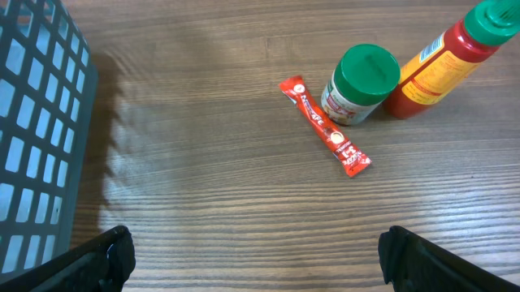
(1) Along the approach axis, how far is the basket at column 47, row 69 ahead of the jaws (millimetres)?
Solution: Roughly 177 millimetres.
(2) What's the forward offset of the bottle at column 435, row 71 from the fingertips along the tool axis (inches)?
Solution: Roughly 8.5 inches.
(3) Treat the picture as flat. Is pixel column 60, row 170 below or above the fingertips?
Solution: Above.
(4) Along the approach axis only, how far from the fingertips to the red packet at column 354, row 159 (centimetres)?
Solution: Roughly 21.4 centimetres.
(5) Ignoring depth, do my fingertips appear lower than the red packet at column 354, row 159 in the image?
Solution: Yes.
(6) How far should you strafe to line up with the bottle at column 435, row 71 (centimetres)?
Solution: Right by 18.7 centimetres.
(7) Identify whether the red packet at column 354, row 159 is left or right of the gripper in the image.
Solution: Right.
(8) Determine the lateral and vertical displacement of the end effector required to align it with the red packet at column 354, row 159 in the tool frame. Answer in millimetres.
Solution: Right by 116 millimetres, down by 85 millimetres.
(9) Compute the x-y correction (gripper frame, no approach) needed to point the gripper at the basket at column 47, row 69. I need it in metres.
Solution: Left by 0.197 metres, up by 0.030 metres.
